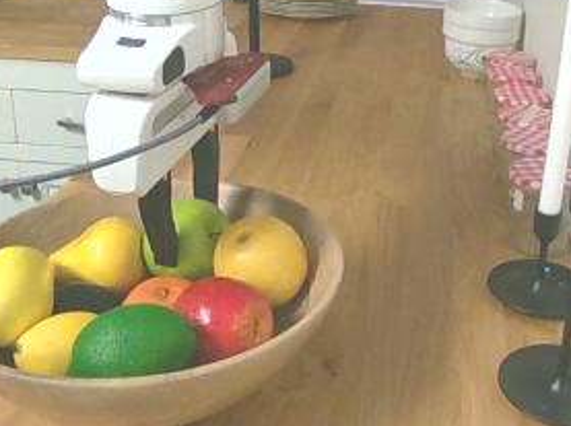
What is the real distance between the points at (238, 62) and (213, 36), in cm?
11.6
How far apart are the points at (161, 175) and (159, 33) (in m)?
0.117
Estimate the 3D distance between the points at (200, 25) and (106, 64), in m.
0.076
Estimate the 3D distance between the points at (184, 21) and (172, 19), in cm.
0.9
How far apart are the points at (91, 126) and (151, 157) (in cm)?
5.0
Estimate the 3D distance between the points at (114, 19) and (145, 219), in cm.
16.3
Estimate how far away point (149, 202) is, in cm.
63.0
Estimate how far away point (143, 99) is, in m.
0.562
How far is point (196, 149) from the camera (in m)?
0.714
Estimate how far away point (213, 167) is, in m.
0.720
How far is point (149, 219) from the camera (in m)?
0.641
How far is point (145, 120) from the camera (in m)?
0.563
